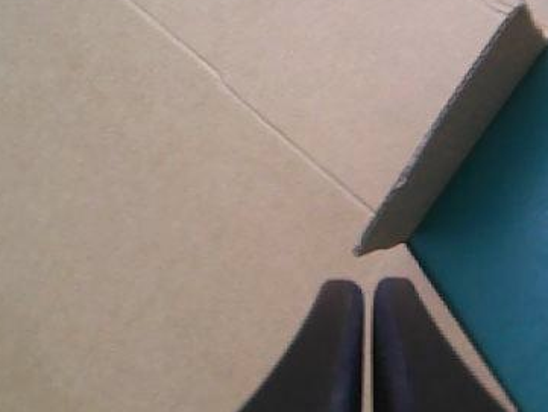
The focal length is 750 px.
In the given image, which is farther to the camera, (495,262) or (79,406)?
(79,406)

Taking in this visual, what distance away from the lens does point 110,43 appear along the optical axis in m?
0.403

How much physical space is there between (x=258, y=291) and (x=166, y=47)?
0.132 metres

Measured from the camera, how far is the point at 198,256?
367 millimetres

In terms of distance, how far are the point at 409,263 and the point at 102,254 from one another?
0.560ft

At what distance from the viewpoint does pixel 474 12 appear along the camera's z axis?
0.964ft

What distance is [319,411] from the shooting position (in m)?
0.083

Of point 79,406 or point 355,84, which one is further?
point 79,406

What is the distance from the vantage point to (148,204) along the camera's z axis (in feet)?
1.264

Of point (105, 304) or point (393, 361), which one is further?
point (105, 304)

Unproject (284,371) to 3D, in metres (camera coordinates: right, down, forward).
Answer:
(0.001, 0.020, 0.092)

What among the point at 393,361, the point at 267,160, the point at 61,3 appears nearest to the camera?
the point at 393,361

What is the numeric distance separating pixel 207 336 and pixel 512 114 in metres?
0.175

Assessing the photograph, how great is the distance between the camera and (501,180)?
0.941ft

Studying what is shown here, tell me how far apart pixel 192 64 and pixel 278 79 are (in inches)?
2.07

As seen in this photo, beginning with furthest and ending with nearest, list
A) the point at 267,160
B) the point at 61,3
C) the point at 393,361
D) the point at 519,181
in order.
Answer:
the point at 61,3, the point at 267,160, the point at 519,181, the point at 393,361

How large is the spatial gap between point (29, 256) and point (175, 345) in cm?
11.0

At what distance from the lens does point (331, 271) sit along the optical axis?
32.7 centimetres

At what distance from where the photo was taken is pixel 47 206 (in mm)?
423

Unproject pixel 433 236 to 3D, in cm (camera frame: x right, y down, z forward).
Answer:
(6.5, 1.3, 30.2)

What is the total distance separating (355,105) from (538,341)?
121mm

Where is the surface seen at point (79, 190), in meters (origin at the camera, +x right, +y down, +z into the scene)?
(-0.102, -0.009, 0.411)

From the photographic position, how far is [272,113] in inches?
13.63
